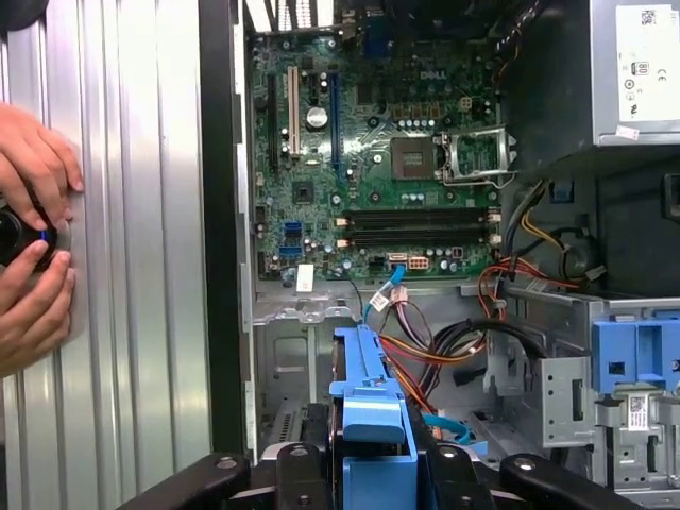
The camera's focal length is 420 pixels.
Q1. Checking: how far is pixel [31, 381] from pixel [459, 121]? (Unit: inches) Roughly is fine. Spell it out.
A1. twenty inches

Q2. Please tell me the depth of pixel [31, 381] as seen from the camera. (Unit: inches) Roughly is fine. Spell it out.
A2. seventeen inches

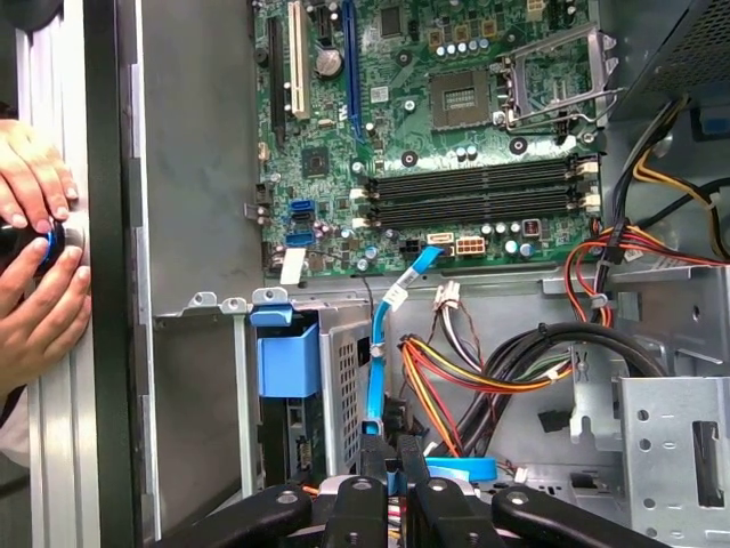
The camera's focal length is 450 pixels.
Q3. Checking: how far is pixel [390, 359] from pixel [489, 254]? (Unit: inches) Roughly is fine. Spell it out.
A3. four inches

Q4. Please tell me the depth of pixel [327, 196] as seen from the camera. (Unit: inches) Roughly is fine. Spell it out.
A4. thirteen inches

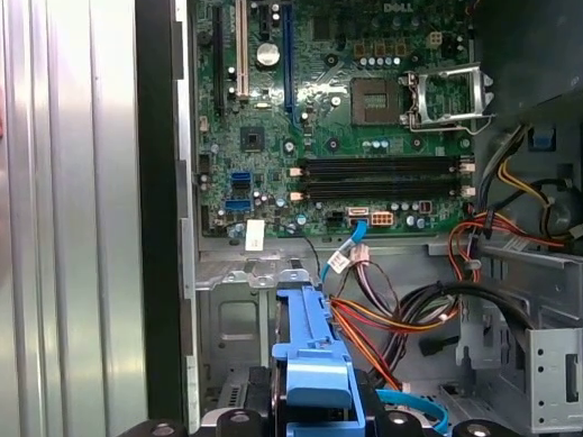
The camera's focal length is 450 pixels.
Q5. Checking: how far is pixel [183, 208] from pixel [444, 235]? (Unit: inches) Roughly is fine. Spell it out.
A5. ten inches

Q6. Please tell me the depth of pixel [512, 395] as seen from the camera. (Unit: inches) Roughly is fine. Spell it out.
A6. fourteen inches

